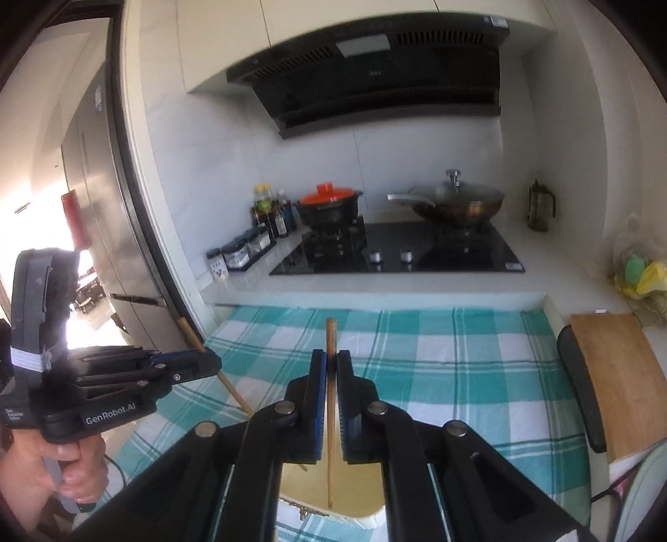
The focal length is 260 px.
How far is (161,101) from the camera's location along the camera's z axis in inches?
21.25

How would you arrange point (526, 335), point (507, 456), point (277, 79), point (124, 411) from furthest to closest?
1. point (277, 79)
2. point (526, 335)
3. point (507, 456)
4. point (124, 411)

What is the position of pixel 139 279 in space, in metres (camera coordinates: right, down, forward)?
(-0.785, -0.039, 0.848)

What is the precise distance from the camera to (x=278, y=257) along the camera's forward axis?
911 mm

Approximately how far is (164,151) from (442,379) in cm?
96.9

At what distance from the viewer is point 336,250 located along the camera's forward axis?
32.92 inches

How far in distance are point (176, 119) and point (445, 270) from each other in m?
0.981

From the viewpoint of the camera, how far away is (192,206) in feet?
2.498

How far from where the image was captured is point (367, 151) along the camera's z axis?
0.933 metres

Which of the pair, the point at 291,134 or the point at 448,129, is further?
the point at 291,134

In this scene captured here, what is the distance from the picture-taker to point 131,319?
114.5 centimetres

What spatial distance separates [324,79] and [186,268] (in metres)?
0.803

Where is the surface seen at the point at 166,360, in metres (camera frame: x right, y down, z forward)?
(-0.122, 0.053, 0.159)

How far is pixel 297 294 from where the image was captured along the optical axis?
0.673m

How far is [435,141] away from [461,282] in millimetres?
630

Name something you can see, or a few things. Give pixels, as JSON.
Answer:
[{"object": "wooden cutting board", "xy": [621, 375]}]

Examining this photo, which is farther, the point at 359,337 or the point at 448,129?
the point at 448,129

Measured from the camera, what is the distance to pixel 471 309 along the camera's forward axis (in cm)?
52.6
